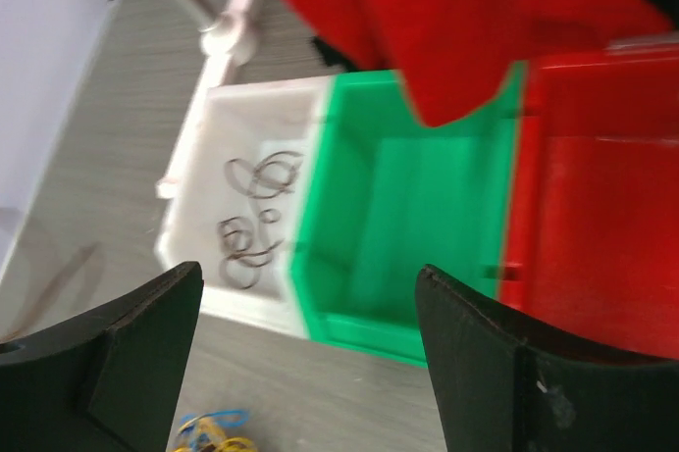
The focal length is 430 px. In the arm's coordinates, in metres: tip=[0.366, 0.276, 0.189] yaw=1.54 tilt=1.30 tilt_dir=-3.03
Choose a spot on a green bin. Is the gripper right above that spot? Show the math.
Green bin: at (406, 204)
Where the gripper would land: (405, 323)
Error right in the picture ≈ -0.001 m
Error up in the picture ≈ 0.095 m
Picture right, in the arm's axes = (cos(yaw), sin(yaw)) = (cos(1.54), sin(1.54)) = (0.031, 1.000)
Picture up, in the arm's axes = (-sin(yaw), cos(yaw)) = (-1.000, 0.031)
Move = error right × picture right + error up × picture up = -0.001 × (0.031, 1.000) + 0.095 × (-1.000, 0.031) = (-0.095, 0.002) m
Target = tip + move = (0.366, 0.276) + (-0.095, 0.002) = (0.271, 0.278) m
Length of the move = √((-0.095)² + 0.002²) = 0.095 m
Lined up (within 0.02 m)? 0.095 ≥ 0.02, so no
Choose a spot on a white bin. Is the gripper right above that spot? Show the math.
White bin: at (234, 212)
Where the gripper would land: (405, 323)
Error right in the picture ≈ -0.151 m
Error up in the picture ≈ 0.111 m
Picture right, in the arm's axes = (cos(yaw), sin(yaw)) = (cos(1.54), sin(1.54)) = (0.031, 1.000)
Picture up, in the arm's axes = (-sin(yaw), cos(yaw)) = (-1.000, 0.031)
Move = error right × picture right + error up × picture up = -0.151 × (0.031, 1.000) + 0.111 × (-1.000, 0.031) = (-0.116, -0.148) m
Target = tip + move = (0.366, 0.276) + (-0.116, -0.148) = (0.250, 0.128) m
Length of the move = √((-0.116)² + (-0.148)²) = 0.188 m
Lined up (within 0.02 m)? 0.188 ≥ 0.02, so no
